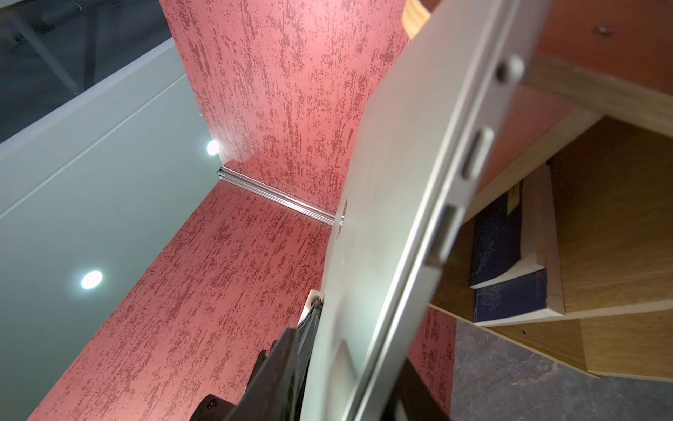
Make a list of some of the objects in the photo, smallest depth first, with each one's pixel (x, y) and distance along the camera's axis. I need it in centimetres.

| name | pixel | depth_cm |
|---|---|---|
| wooden shelf | [520, 148] | 12.0 |
| dark blue book | [527, 298] | 25.4 |
| dark blue book | [496, 248] | 32.1 |

